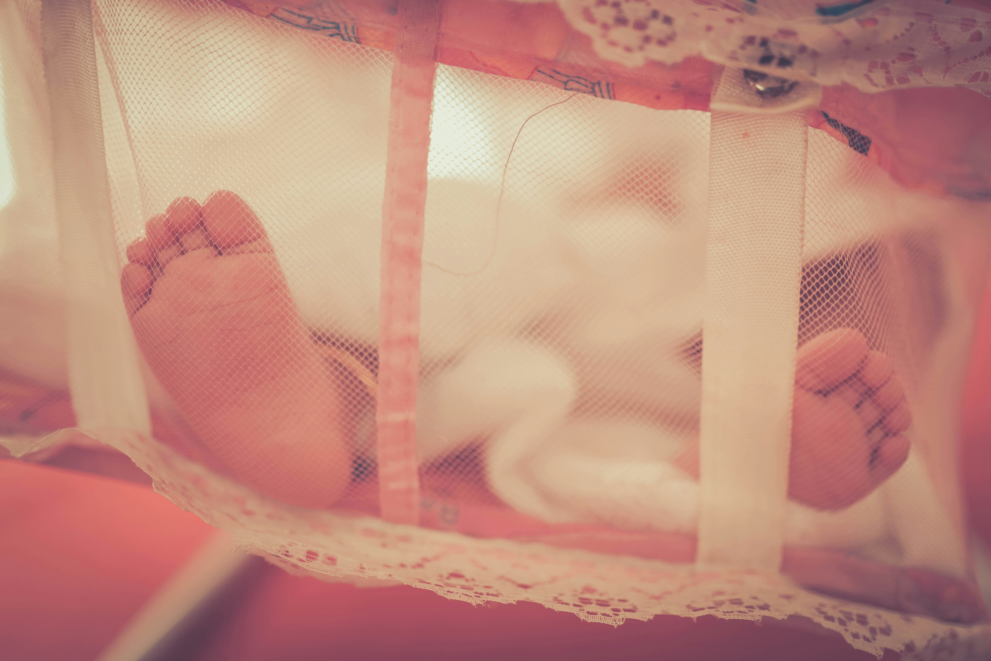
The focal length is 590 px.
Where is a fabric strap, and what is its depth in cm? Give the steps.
Pixel: (748, 332)
Endpoints: (732, 74), (740, 562)
Size in pixels = sqrt((740 - 732)^2 + (562 - 74)^2) = 488 px
Real size ≈ 11.5 cm
Distance = focal length * real size / size in pixels = 590 * 11.5 / 488 = 13.9 cm
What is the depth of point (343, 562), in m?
0.147
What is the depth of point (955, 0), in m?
0.124
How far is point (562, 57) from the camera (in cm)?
12.8
